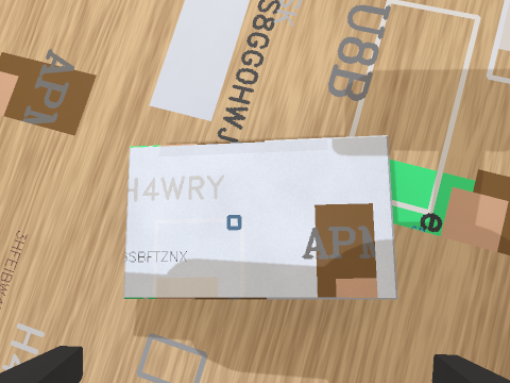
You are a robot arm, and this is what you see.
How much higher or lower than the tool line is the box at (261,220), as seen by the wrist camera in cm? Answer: up by 4
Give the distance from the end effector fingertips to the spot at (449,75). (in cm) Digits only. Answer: 17
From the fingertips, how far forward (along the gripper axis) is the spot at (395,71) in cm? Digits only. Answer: 9
